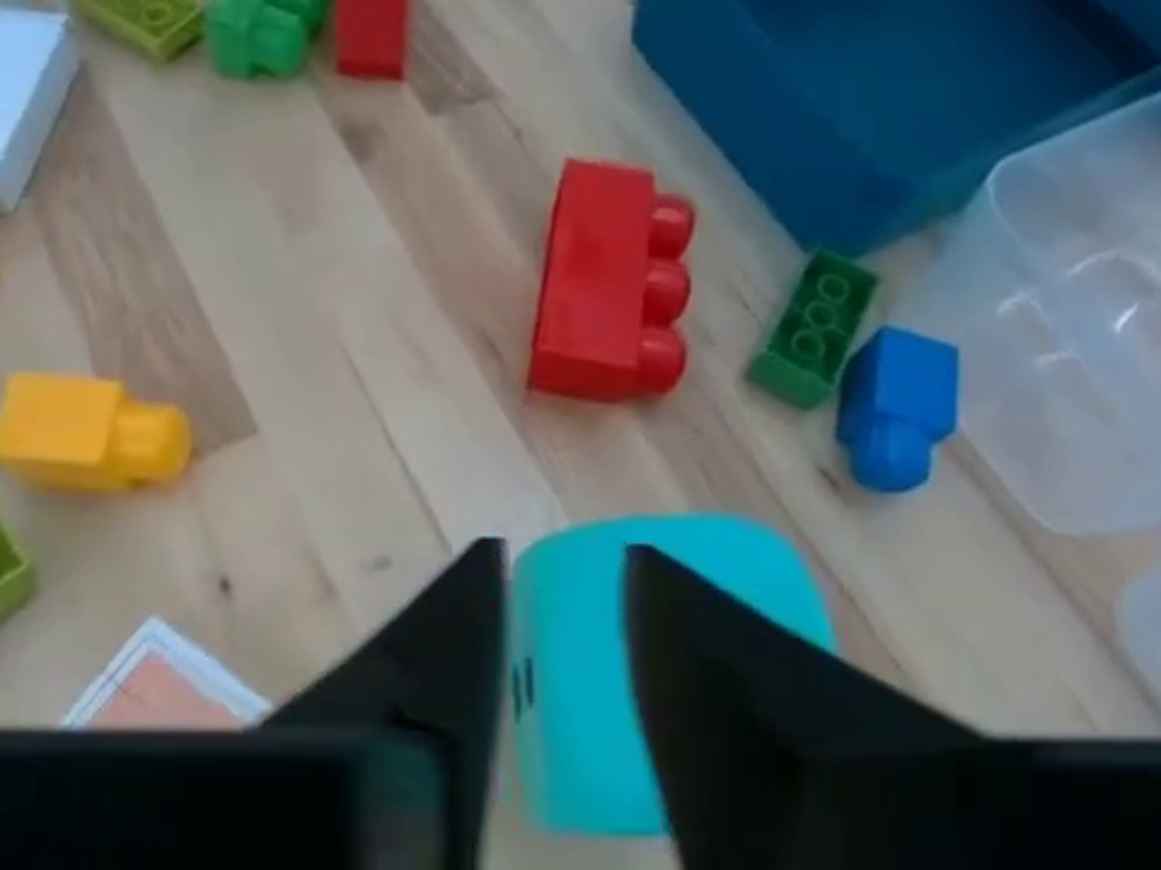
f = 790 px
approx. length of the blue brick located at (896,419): 2.5 inches
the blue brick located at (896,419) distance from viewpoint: 11.6 inches
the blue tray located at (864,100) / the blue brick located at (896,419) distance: 8.1 inches
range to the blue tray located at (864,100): 16.0 inches
